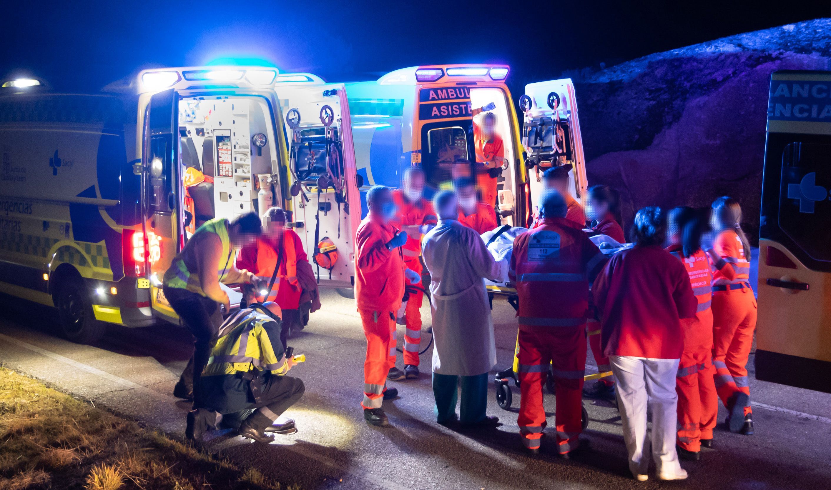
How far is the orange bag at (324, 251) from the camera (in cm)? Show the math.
Endpoints: (326, 236), (326, 269)
Actual span ≈ 37.1 cm
Span in pixels = 269 − 236 = 33 px
Focal length ≈ 650 px
Depth = focal length × actual span ÷ span in pixels = 650 × 37.1 ÷ 33 = 730.8 cm
